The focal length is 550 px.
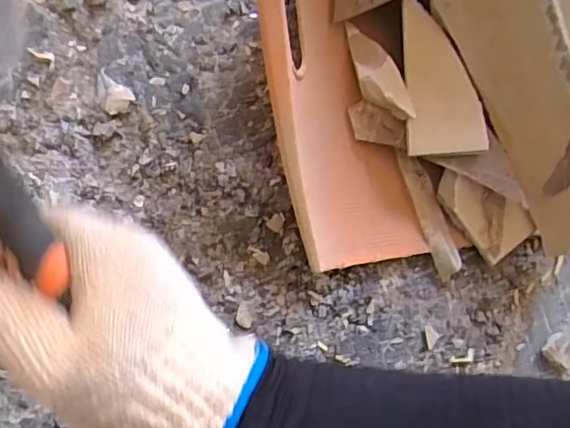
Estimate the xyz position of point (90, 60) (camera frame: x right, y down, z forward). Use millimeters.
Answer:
(-151, -119, 429)

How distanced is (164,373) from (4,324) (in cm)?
6.5

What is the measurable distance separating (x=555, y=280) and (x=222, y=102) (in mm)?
321

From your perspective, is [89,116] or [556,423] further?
[89,116]

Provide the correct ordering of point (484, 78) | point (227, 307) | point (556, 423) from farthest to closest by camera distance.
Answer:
point (227, 307)
point (484, 78)
point (556, 423)

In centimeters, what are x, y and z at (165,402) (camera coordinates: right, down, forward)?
(-4.8, 7.6, 22.1)

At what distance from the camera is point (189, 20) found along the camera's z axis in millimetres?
434

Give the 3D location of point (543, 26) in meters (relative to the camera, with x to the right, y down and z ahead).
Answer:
(0.173, -0.126, 0.369)

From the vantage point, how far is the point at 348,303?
460mm

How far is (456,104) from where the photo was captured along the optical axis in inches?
16.12

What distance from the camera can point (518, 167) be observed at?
16.62 inches

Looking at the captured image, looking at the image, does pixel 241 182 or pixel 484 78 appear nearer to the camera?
pixel 484 78

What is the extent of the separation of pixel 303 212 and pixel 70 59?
216 mm

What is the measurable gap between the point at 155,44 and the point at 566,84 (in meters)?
0.30

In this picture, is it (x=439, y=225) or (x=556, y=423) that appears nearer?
(x=556, y=423)

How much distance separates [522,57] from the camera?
384mm

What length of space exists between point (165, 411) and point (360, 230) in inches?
10.13

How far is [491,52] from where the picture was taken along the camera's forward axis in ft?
1.29

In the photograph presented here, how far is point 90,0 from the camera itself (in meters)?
0.43

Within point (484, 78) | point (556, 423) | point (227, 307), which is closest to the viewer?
point (556, 423)

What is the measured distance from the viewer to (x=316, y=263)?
0.43 metres

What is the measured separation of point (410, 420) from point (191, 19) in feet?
1.11

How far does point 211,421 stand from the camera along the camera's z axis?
223mm
